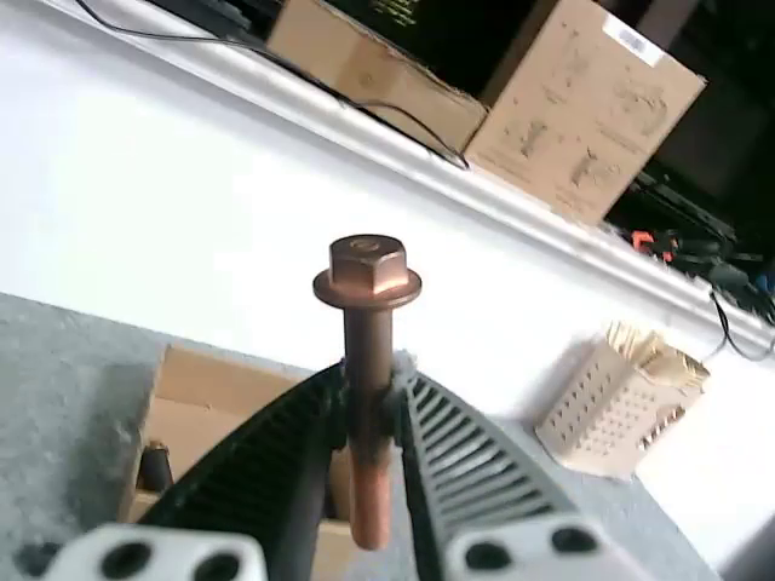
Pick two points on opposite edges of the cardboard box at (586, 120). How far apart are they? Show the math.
Real size ≈ 16.5 cm
Endpoints: (503, 62), (645, 161)
Size in the image = sqrt((645 - 503)^2 + (161 - 62)^2) = 173 px
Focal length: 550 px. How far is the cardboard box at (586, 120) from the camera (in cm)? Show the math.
Depth = focal length * real size / size in the image = 550 * 16.5 / 173 = 52.5 cm
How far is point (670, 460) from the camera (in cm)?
83.6
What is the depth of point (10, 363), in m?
0.397
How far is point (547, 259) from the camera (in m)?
0.620
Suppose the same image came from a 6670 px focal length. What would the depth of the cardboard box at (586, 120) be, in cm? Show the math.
Depth = focal length * real size / size in the image = 6670 * 16.5 / 173 = 636.2 cm
